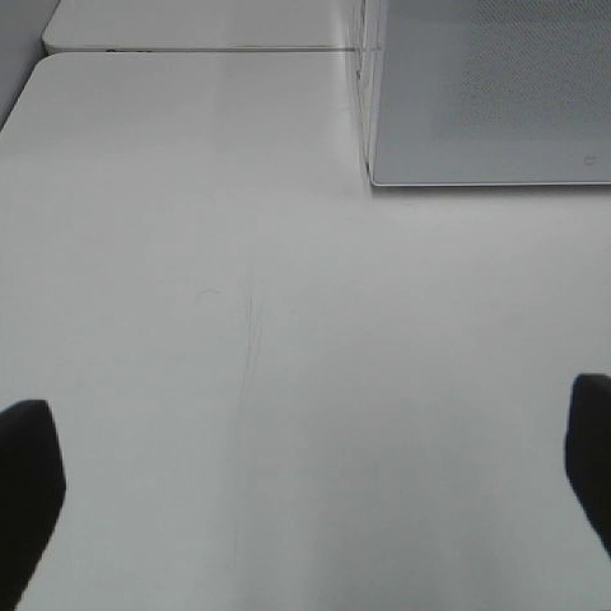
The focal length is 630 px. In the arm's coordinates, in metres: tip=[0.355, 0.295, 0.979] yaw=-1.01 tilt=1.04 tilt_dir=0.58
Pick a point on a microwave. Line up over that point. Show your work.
Microwave: pixel (484, 92)
Going straight down, the gripper lands: below the image
Error right in the image ≈ 0.122 m
Error up in the image ≈ 0.345 m
Image right, in the arm's axes = (cos(yaw), sin(yaw)) = (cos(-1.01), sin(-1.01)) = (0.532, -0.847)
Image up, in the arm's axes = (-sin(yaw), cos(yaw)) = (0.847, 0.532)
Move = error right · image right + error up · image up = 0.122 · (0.532, -0.847) + 0.345 · (0.847, 0.532) = (0.357, 0.080) m
Target = tip + move = (0.355, 0.295) + (0.357, 0.080) = (0.712, 0.375) m
Distance to move = √(0.357² + 0.080²) = 0.366 m
Lined up before moving (within 0.02 m)? 0.366 ≥ 0.02, so no
